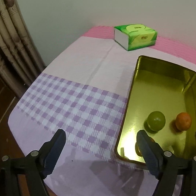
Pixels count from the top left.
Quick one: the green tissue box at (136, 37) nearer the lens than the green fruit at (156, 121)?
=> Nope
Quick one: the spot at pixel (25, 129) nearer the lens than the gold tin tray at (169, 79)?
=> Yep
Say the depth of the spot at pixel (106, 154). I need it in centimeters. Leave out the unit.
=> 17.8
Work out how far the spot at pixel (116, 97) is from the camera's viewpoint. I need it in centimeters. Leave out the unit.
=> 24.1
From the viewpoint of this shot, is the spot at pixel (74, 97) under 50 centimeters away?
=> Yep
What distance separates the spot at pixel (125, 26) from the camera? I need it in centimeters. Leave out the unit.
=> 32.9
